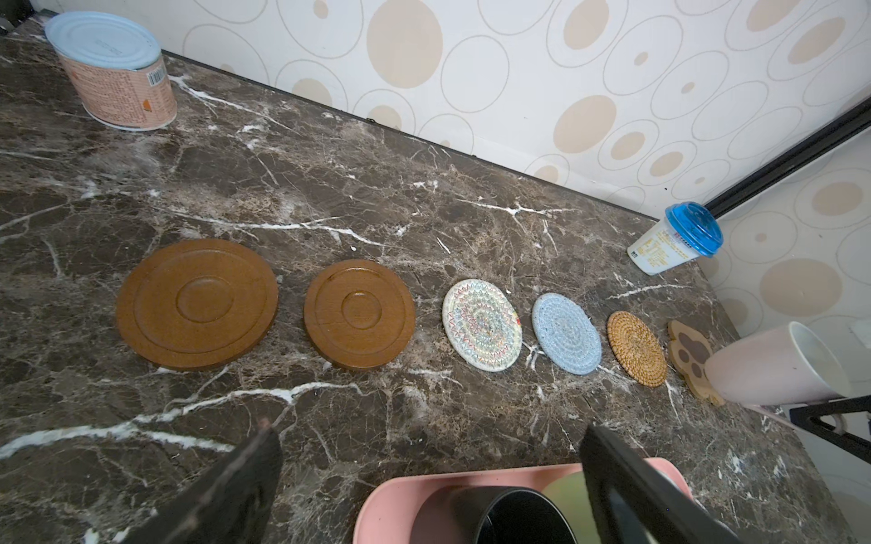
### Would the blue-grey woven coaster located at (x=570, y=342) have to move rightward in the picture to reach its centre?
No.

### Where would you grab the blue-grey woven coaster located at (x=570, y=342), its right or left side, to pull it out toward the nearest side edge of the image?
Right.

